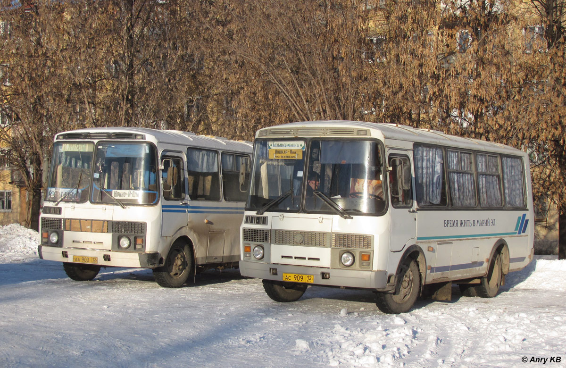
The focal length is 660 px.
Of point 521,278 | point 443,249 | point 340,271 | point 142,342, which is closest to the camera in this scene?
point 142,342

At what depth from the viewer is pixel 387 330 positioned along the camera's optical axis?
866cm

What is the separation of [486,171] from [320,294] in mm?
4183

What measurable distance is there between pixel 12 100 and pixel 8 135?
3141mm

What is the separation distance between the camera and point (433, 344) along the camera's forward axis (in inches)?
318

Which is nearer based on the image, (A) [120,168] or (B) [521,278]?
(A) [120,168]

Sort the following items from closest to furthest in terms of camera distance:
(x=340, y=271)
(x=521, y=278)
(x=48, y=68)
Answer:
1. (x=340, y=271)
2. (x=521, y=278)
3. (x=48, y=68)

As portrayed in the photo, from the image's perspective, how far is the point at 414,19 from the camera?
17.5m

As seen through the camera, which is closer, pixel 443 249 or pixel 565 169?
pixel 443 249

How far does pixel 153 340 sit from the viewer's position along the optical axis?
781 centimetres

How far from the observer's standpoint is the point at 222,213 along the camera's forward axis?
47.1ft

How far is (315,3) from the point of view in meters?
18.3

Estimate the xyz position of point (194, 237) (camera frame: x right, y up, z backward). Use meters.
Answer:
(-1.81, -1.09, -13.40)

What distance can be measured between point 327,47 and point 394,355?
12406mm

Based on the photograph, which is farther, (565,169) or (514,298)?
(565,169)

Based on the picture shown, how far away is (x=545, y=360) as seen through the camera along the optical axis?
7.37m

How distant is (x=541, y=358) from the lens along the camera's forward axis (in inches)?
292

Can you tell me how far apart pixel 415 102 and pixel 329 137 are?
8.38 metres

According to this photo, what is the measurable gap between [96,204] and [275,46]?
8.88 m

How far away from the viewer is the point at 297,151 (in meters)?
10.2

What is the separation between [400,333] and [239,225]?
23.0 ft

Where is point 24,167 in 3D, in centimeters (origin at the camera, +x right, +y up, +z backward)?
(-1188, 77, -3023)

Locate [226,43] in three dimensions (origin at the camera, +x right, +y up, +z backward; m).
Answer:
(-1.74, 4.30, -20.12)
